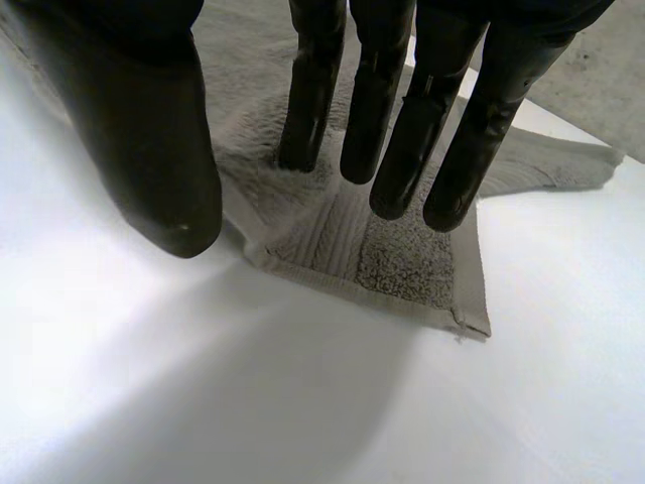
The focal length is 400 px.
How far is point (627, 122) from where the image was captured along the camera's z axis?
52.0 cm

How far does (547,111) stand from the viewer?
1.860 feet

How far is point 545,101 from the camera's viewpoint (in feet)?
1.858

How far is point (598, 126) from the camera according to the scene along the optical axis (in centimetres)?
54.0

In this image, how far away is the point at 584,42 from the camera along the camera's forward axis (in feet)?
1.693

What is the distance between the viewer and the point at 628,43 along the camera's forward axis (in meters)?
0.491

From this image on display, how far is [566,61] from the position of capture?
21.01 inches
